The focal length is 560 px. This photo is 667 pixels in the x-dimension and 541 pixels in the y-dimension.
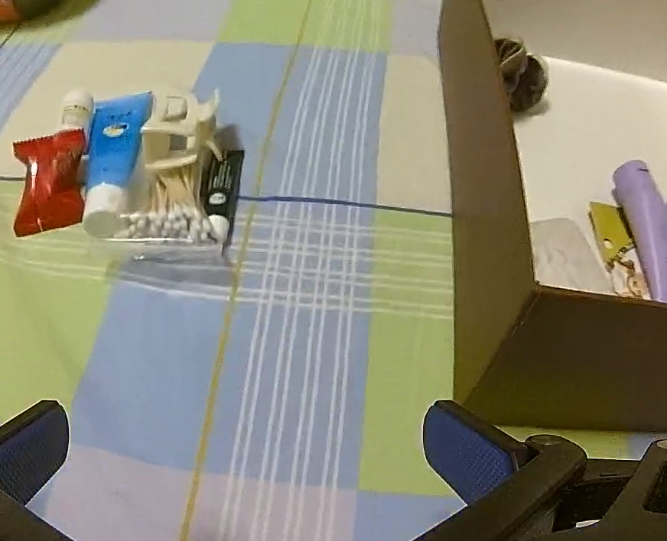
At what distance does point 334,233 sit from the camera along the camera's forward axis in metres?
0.342

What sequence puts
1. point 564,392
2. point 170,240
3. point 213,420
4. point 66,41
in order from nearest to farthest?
point 564,392 → point 213,420 → point 170,240 → point 66,41

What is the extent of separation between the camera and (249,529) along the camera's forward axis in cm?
23.9

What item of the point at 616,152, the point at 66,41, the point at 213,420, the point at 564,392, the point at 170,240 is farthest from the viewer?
the point at 66,41

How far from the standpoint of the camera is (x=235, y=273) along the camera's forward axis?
32.0 centimetres

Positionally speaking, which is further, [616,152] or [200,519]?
[616,152]

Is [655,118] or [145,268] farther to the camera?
[655,118]

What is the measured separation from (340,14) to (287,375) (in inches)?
13.77

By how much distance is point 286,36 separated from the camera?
18.17 inches

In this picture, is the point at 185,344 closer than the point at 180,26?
Yes

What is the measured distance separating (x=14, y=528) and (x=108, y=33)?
0.503 metres

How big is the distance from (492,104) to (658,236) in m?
0.159

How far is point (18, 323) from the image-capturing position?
0.290 metres

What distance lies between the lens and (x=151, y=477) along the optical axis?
0.248 metres

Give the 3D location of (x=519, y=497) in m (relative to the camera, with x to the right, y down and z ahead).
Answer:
(0.028, 0.032, 0.076)

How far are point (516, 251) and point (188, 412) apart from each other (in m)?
0.171

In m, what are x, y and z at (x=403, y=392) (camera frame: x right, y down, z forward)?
(0.036, 0.061, 0.284)

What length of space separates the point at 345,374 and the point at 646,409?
0.514 feet

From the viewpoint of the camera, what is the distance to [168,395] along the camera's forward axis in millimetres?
274

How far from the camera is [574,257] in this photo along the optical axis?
0.305 metres

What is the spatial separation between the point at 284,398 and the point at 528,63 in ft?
0.968

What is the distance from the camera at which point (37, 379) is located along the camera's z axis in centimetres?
27.1

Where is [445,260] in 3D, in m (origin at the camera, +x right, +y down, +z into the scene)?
(0.067, -0.006, 0.335)
